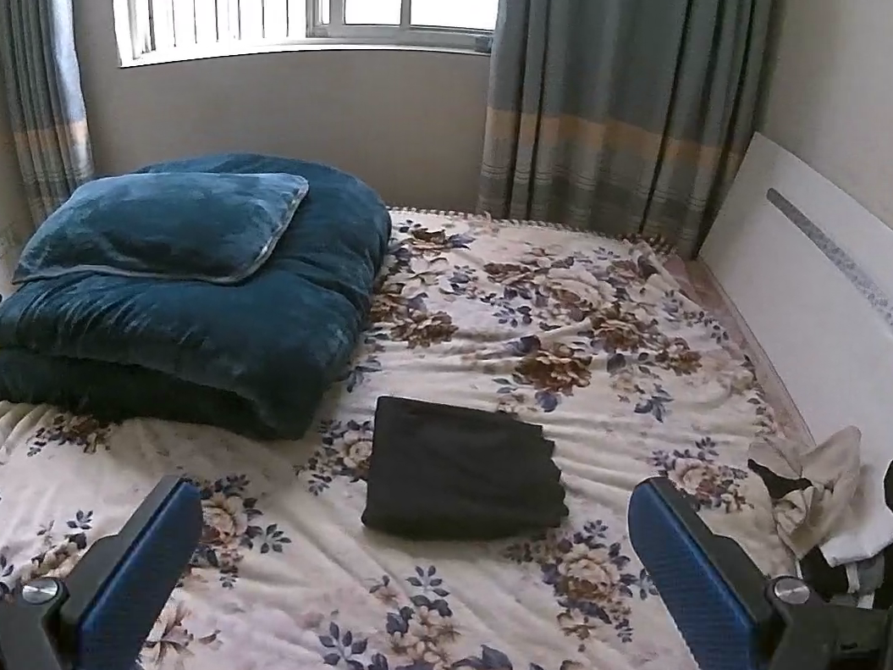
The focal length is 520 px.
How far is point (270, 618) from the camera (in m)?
0.634
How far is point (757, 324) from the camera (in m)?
1.237
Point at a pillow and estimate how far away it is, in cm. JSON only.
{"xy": [167, 223], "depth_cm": 100.2}
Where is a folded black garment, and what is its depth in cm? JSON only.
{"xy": [461, 469], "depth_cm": 84.0}
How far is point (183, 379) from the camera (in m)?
0.841
